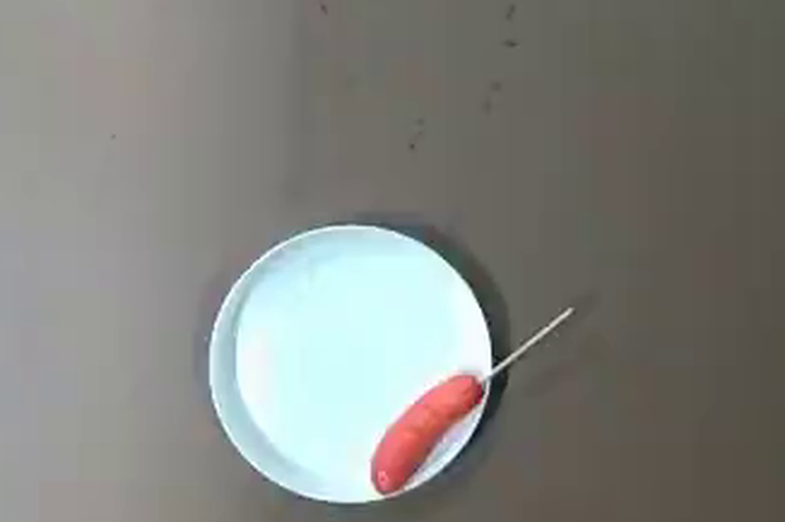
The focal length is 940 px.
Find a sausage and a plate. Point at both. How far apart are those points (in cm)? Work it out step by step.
Sausage: at (451, 400), depth ≈ 60.1 cm
Plate: at (350, 318), depth ≈ 61.4 cm
Gap in the image plane ≈ 8.4 cm
Depth gap = 61.4 - 60.1 = 1.3 cm
Distance = √(gap in the image plane² + depth gap²) = √(8.4² + 1.3²) = 8.5 cm
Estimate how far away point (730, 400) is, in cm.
63.8
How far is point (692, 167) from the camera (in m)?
0.607
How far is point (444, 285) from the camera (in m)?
0.605
